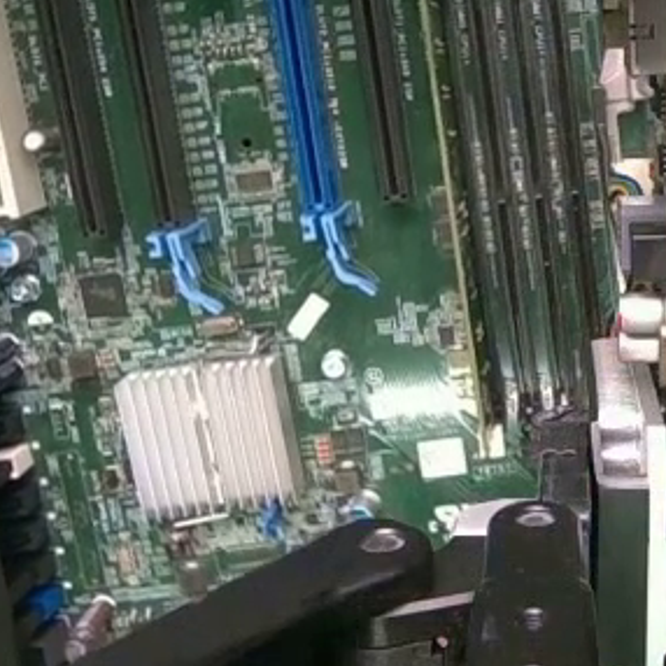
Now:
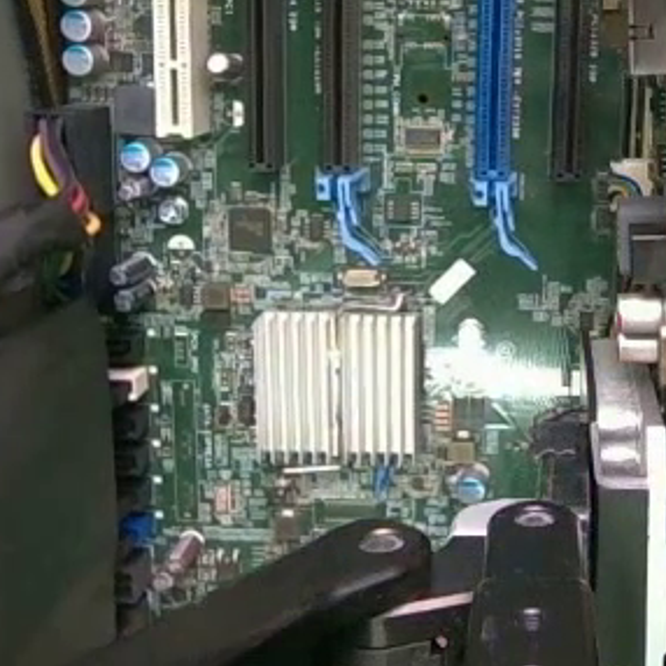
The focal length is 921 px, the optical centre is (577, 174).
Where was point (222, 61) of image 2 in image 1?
[37, 138]
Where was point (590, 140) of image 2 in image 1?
[417, 158]
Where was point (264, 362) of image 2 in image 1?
[135, 423]
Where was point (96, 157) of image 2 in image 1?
out of view
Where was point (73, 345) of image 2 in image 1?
out of view
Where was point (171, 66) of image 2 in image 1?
out of view
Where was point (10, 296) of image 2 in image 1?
out of view
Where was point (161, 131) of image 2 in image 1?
out of view
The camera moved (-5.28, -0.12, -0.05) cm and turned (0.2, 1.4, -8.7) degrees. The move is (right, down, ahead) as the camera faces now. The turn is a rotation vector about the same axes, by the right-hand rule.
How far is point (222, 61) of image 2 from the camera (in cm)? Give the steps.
In image 1: (37, 138)
Lens distortion: small
With the camera's turn undone = (37, 138) rotated by (-0.2, -1.4, 8.7) degrees = (18, 57)
Shift in x = 18 - 222 = -204 px
Pixels from centre = 18 - 577 = -559 px
Depth = (focal length * move right - pixels from centre * move ahead) / shift = (921 * (-5.28) - (-559) * (-0.05)) / (-204) = (-4862.88 - 27.95) / (-204) = -4890.83 / (-204) = 24.0 cm
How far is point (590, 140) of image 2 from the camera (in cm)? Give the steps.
In image 1: (417, 158)
Lens distortion: small
With the camera's turn undone = (417, 158) rotated by (-0.2, -1.4, 8.7) degrees = (398, 135)
Shift in x = 398 - 590 = -192 px
Pixels from centre = 398 - 577 = -179 px
Depth = (focal length * move right - pixels from centre * move ahead) / shift = (921 * (-5.28) - (-179) * (-0.05)) / (-192) = (-4862.88 - 8.95) / (-192) = -4871.83 / (-192) = 25.4 cm
